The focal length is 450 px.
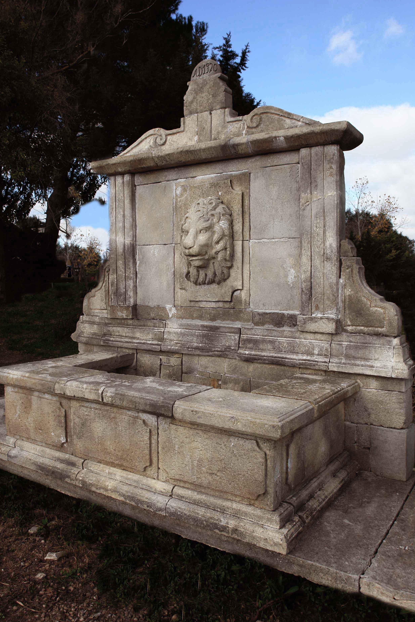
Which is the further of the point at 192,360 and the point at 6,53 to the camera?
the point at 6,53

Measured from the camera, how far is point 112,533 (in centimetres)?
291

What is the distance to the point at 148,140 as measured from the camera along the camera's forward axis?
14.6 ft

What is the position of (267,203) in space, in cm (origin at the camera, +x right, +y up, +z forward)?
(51, 93, 391)

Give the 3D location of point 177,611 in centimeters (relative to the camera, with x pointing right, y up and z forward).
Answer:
(-15, -152, 229)

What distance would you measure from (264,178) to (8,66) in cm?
745

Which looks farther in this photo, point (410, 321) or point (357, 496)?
point (410, 321)

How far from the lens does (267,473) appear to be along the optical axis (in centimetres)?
246

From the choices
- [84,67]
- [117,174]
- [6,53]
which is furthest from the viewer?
[84,67]

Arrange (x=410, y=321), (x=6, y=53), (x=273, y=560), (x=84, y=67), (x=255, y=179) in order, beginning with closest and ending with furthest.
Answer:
1. (x=273, y=560)
2. (x=255, y=179)
3. (x=410, y=321)
4. (x=6, y=53)
5. (x=84, y=67)

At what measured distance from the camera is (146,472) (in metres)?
2.97

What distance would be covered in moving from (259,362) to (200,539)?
1.56 metres

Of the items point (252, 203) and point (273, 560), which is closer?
point (273, 560)

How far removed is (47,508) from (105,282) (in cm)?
238

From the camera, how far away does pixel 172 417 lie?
2.78 metres

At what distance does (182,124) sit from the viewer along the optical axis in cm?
426

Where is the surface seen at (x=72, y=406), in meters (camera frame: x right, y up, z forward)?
(-0.99, -0.70, 3.32)

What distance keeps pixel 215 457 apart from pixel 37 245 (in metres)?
12.4

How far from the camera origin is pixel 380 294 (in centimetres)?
753

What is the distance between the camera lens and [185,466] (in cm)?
277

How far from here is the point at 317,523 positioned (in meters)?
2.71

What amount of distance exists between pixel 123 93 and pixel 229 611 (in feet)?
39.2

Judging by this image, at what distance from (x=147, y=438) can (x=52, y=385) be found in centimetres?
92
